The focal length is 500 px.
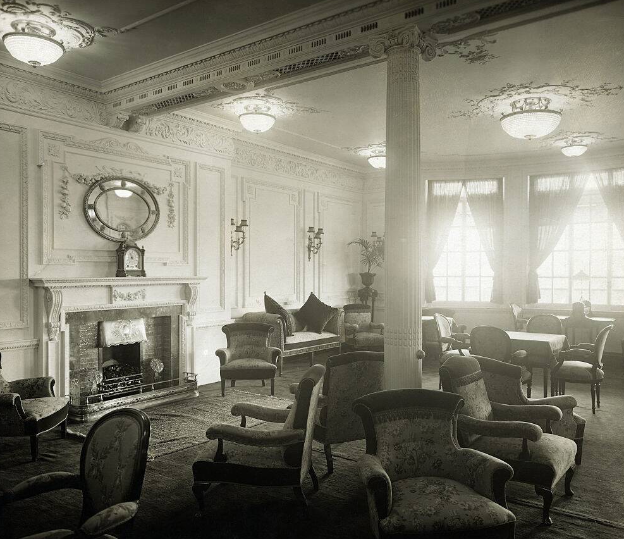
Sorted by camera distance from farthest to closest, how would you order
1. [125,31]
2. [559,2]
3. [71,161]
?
1. [71,161]
2. [125,31]
3. [559,2]

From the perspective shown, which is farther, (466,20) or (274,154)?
(274,154)

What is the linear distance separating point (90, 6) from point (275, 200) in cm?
499

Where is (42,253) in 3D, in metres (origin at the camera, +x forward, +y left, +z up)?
(5.40, 2.89, 0.17)

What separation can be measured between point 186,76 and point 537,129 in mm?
4134

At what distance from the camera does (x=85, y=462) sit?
8.05 ft

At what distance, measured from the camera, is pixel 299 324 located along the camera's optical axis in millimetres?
8891

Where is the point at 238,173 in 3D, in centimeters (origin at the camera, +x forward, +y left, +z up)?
(806, 117, 153)

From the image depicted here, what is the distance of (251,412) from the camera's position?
3.78 metres

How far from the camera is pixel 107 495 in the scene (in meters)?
2.34

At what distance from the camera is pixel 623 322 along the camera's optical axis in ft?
28.9

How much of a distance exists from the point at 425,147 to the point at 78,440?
7003 mm

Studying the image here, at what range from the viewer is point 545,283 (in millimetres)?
9658

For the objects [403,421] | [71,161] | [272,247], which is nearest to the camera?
[403,421]

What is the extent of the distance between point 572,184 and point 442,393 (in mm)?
7831

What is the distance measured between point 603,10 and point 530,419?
3268mm

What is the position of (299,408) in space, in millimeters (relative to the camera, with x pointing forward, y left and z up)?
(3306, 79, -911)

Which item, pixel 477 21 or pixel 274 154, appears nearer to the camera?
pixel 477 21

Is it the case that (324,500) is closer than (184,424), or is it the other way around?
(324,500)

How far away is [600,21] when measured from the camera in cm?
426

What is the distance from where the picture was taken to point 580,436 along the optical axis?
3973mm

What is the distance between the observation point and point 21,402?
14.0 ft

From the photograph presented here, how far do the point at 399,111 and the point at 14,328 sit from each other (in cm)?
433
